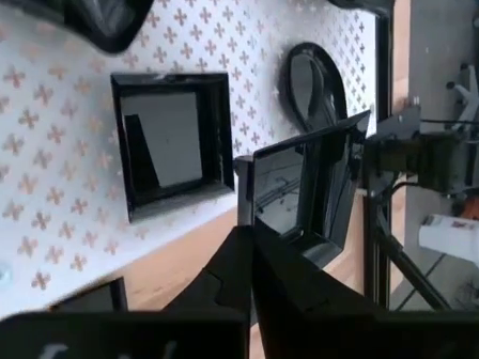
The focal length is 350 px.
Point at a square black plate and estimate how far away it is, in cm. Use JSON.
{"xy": [171, 107], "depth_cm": 15.5}
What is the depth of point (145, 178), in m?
0.16
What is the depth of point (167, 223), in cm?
18.0
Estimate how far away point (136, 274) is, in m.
0.32
